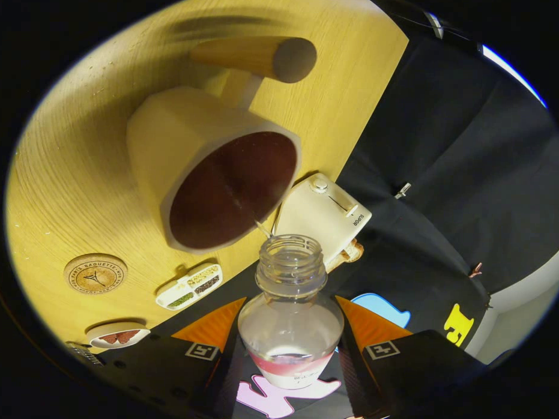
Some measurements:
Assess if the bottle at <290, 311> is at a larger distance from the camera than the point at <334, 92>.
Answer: No
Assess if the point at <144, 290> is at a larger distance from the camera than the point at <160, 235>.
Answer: Yes
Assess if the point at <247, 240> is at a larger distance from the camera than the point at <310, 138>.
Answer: Yes
